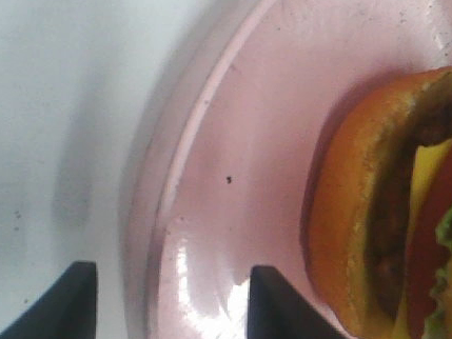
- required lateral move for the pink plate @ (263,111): Right.
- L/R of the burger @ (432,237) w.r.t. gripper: Right.
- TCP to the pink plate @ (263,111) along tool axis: 0.05 m.
